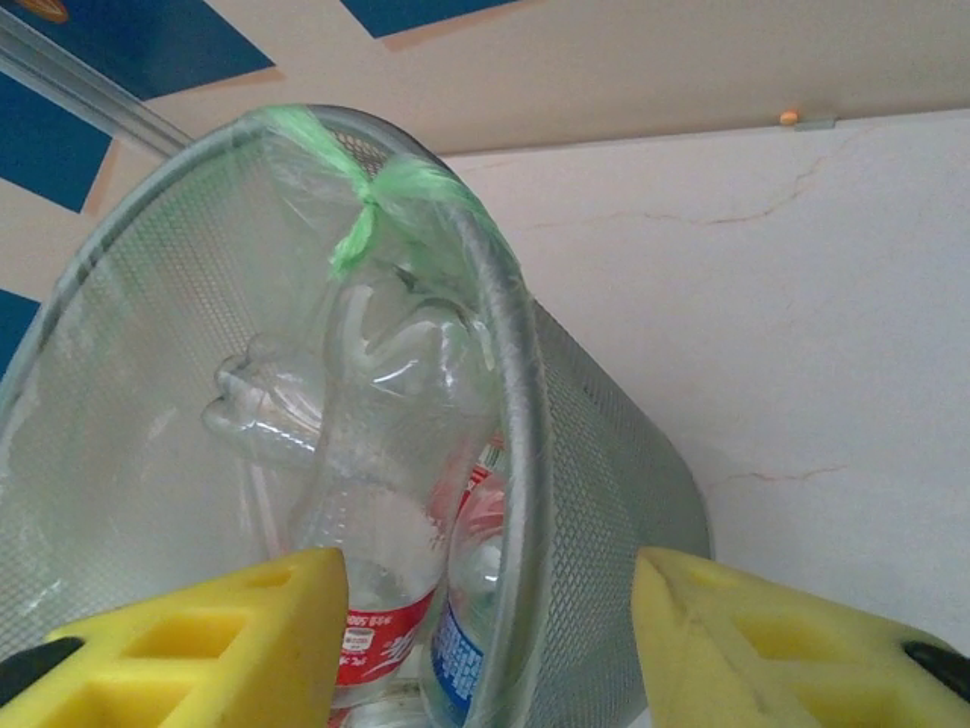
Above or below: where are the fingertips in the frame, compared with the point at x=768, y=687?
In the frame, the fingertips are above the point at x=768, y=687.

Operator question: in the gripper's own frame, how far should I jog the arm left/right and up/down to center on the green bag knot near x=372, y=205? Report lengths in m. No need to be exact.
It's 0.03 m left and 0.04 m up in the gripper's frame.

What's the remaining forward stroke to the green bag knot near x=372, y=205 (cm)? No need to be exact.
Around 10 cm to go.

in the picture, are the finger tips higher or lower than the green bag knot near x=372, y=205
In the picture, the finger tips appear lower than the green bag knot near x=372, y=205.

